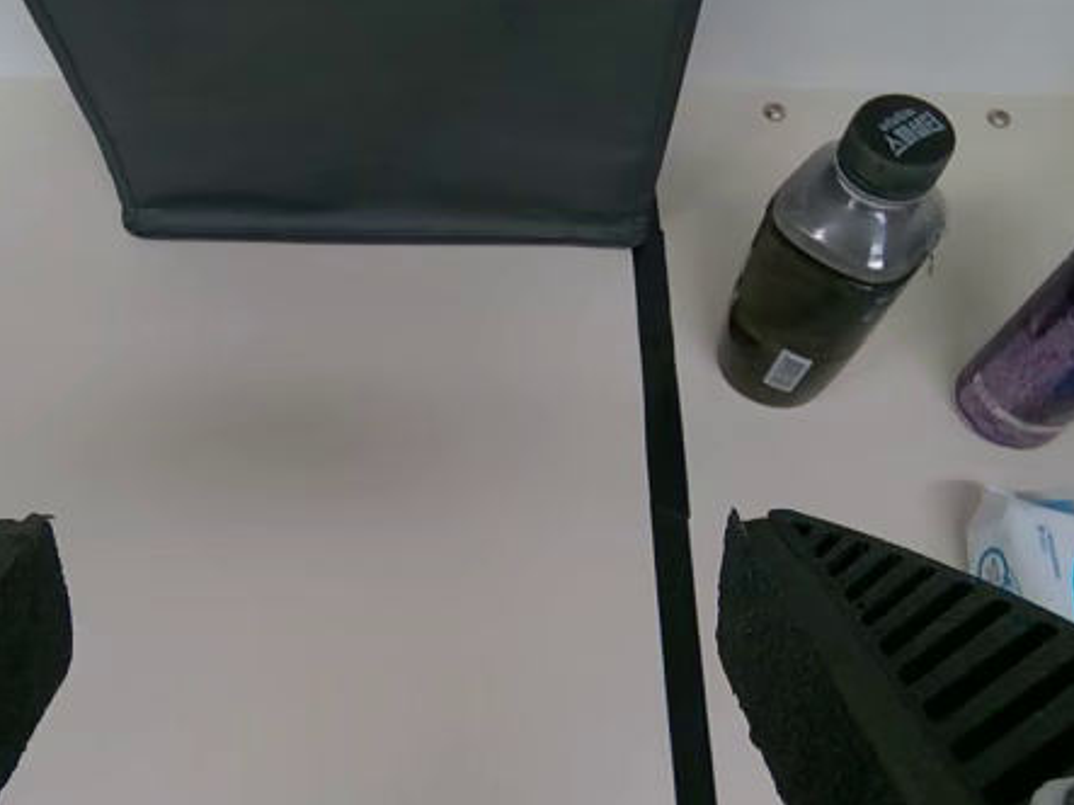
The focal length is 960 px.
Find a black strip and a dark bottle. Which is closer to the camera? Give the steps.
Black strip: pixel (658, 347), depth ≈ 51.7 cm
Dark bottle: pixel (857, 219), depth ≈ 38.7 cm
Depths: 38.7 < 51.7
Answer: dark bottle
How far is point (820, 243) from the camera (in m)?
0.398
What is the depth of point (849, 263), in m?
0.397
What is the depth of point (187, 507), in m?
0.476
